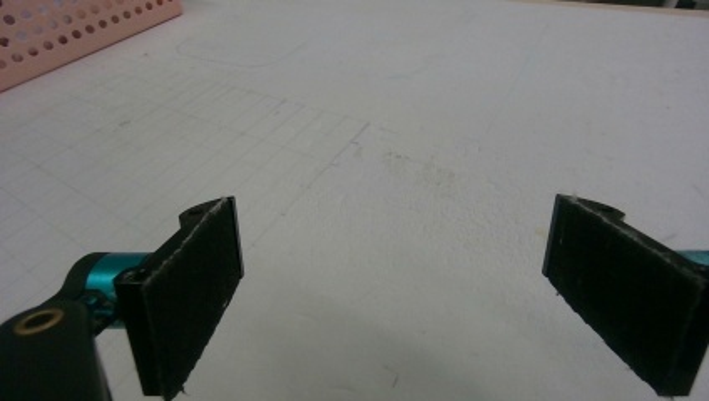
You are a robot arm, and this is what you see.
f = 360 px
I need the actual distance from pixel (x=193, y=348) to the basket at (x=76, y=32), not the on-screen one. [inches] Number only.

18.3

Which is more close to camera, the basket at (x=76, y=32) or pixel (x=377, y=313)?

pixel (x=377, y=313)

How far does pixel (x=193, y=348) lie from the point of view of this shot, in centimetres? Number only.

7.2

